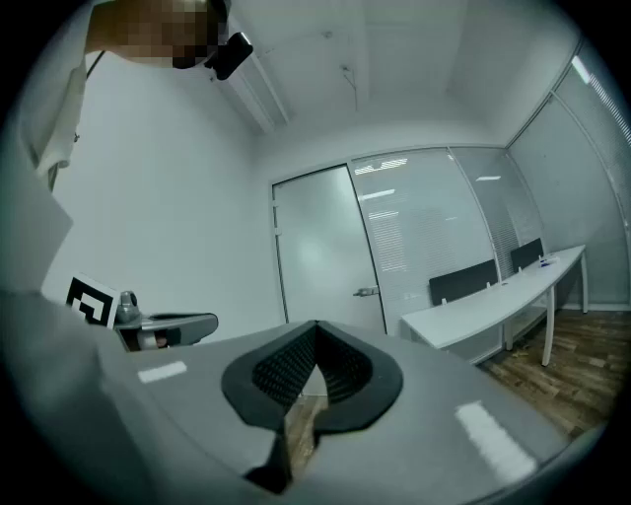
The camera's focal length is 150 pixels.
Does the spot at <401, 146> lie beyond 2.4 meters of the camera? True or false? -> false
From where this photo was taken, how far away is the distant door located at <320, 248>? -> About 1.33 meters.
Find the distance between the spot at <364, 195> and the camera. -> Roughly 1.31 meters from the viewpoint.
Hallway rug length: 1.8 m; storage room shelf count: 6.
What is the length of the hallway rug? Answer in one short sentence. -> The hallway rug is 1.8 m long.
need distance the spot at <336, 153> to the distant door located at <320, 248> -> It's about 1.08 meters.
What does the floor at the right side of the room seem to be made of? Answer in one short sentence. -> It seems to be made of wood or a wood-look material.
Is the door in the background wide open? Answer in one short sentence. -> No, the door is closed.
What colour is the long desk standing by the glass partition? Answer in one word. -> White
